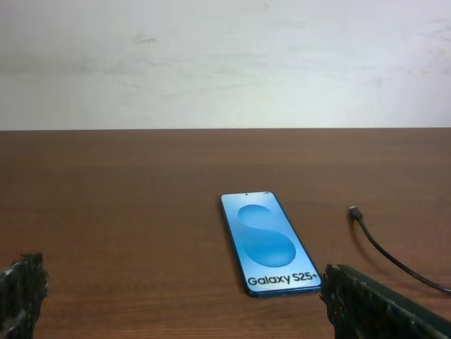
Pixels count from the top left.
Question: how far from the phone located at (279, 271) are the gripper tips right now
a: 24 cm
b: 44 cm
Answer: a

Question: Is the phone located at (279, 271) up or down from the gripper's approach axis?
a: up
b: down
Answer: b

